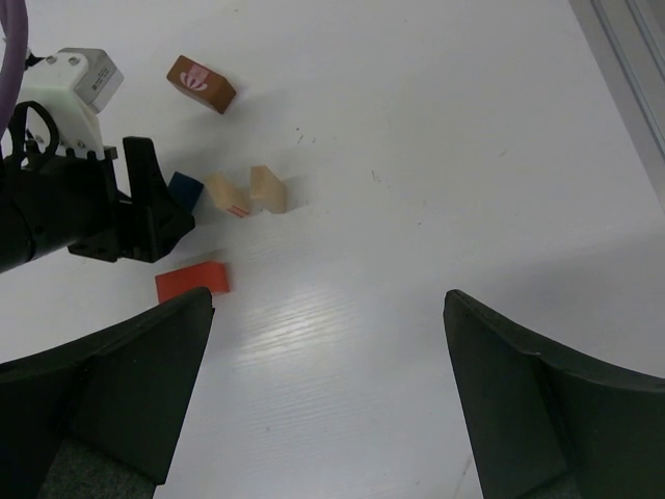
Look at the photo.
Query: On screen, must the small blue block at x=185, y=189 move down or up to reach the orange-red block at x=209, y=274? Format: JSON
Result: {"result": "down"}
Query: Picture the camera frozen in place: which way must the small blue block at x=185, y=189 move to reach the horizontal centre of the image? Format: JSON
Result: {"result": "right"}
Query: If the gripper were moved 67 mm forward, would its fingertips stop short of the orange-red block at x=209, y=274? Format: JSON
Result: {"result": true}
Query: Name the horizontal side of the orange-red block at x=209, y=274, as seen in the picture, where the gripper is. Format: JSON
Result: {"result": "right"}
